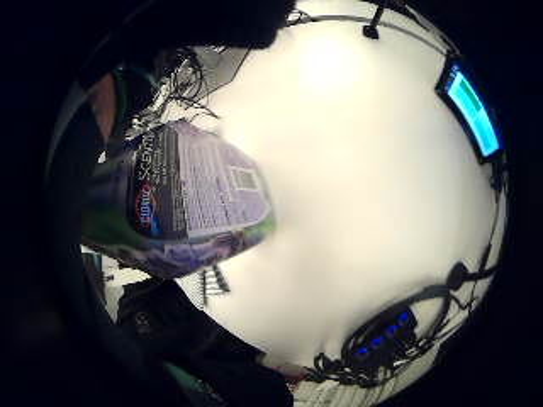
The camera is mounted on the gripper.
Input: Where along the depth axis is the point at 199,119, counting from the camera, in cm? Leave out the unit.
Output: 26.0
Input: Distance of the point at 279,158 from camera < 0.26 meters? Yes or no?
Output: yes
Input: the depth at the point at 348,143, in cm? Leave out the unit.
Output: 12.3
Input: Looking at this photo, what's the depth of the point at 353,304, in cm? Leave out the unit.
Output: 10.0
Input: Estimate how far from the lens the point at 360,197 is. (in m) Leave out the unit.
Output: 0.115
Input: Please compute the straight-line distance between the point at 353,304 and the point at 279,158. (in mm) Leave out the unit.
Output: 193
